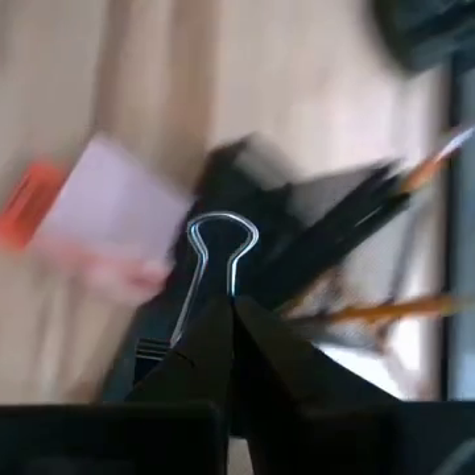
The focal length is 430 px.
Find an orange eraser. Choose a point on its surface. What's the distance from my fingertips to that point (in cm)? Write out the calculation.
Where the fingertips would meet: pixel (237, 311), depth ≈ 10.9 cm
Orange eraser: pixel (19, 219), depth ≈ 21.8 cm
Ahead = object depth - fingertip depth = 21.8 - 10.9 = 10.9 cm
Right of the fingertips ≈ -10.1 cm
Down from the fingertips ≈ -2.8 cm
Straight-line distance = sqrt(ahead^2 + right^2 + down^2) = sqrt(10.9^2 + (-10.1)^2 + (-2.8)^2) = 15.1 cm
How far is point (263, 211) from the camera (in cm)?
30.0
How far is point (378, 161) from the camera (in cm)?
40.8
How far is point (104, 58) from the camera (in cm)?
25.1
